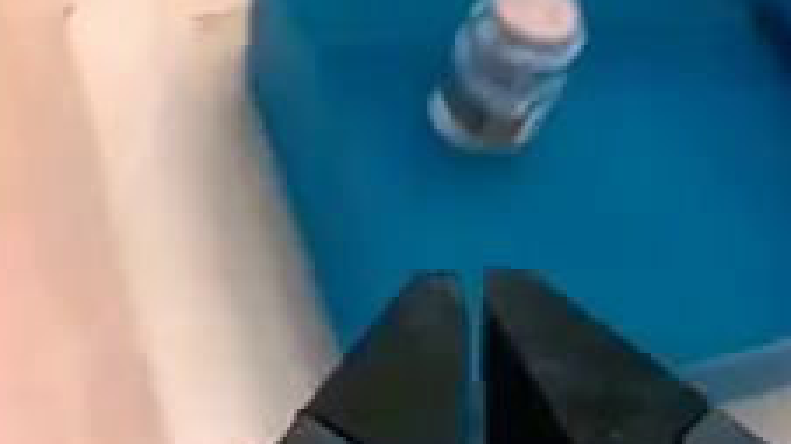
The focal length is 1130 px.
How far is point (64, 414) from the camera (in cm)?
31.5
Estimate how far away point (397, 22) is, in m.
0.432
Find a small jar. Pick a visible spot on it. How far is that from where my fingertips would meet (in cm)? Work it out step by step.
Where the fingertips would meet: at (455, 314), depth ≈ 10.9 cm
Small jar: at (519, 43), depth ≈ 37.3 cm
Ahead = object depth − fingertip depth = 37.3 − 10.9 = 26.4 cm
Right of the fingertips ≈ 4.7 cm
Down from the fingertips ≈ -4.4 cm
Distance = √(ahead² + right² + down²) = √(26.4² + 4.7² + (-4.4)²) = 27.2 cm
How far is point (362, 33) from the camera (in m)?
0.431
